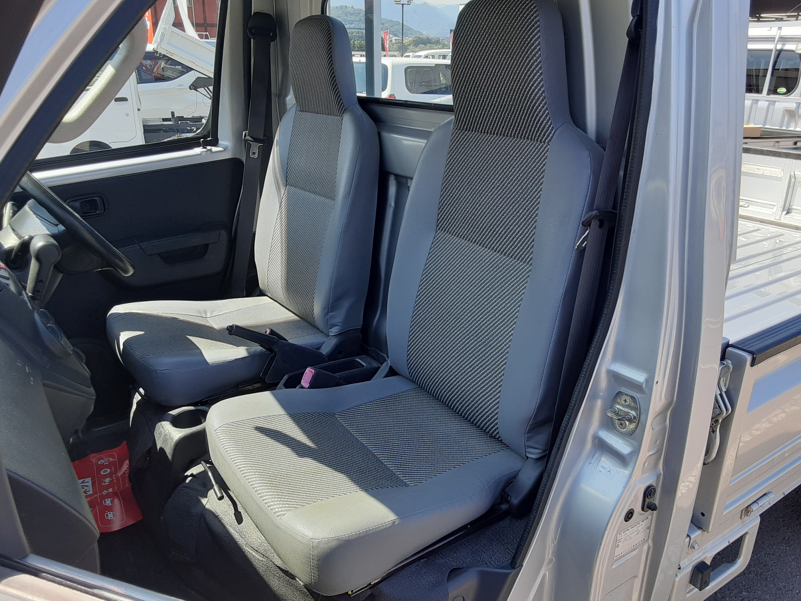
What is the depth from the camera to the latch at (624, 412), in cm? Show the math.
Opposite edges: (623, 391), (624, 433)
True size parallel to the image plane ≈ 6.4 cm
Apparent size = √((624 - 623)² + (433 - 391)²) = 42 px
Focal length ≈ 620 px
Depth = focal length × true size / apparent size = 620 × 6.4 / 42 = 94.5 cm
